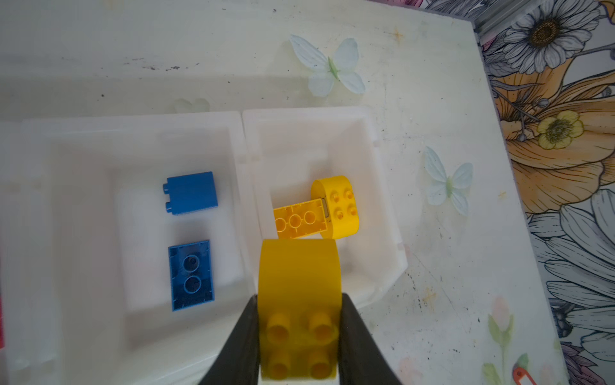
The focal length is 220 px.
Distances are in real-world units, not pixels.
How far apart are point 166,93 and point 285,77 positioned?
13.3 centimetres

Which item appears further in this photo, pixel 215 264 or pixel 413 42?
pixel 413 42

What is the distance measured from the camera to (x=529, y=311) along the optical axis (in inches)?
13.58

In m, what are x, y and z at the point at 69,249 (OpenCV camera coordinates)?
(-0.137, 0.036, 0.128)

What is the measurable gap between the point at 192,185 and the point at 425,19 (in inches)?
18.02

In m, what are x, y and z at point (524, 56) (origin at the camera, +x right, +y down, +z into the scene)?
(0.439, -0.234, 0.422)

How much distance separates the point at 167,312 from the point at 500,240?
47.0cm

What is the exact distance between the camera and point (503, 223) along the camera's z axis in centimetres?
35.9

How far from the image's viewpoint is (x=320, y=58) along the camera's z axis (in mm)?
291

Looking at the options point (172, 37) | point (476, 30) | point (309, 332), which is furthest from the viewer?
point (476, 30)

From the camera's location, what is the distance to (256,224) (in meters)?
0.152

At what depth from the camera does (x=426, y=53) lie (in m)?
0.364

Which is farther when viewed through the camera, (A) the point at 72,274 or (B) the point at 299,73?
(B) the point at 299,73

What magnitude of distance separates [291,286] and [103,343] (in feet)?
0.521

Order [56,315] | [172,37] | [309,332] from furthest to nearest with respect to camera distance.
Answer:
1. [172,37]
2. [56,315]
3. [309,332]

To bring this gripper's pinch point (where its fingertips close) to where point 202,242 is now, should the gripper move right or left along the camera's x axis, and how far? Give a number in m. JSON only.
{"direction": "left", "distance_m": 0.084}

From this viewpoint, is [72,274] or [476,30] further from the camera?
[476,30]

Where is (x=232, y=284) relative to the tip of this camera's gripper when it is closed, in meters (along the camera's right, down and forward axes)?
(-0.065, 0.039, 0.117)

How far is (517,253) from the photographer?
358 millimetres

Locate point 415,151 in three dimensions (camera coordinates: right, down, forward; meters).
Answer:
(0.172, -0.047, 0.321)

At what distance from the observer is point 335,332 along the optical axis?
8.1 centimetres

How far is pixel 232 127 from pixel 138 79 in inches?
5.43

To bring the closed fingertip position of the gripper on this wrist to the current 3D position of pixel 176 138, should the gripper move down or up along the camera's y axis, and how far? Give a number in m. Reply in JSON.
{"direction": "up", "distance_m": 0.082}

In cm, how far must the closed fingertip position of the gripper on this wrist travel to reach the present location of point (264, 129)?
12.4

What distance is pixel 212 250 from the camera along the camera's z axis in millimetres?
210

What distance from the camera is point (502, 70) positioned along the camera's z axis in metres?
0.455

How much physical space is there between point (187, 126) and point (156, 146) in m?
0.035
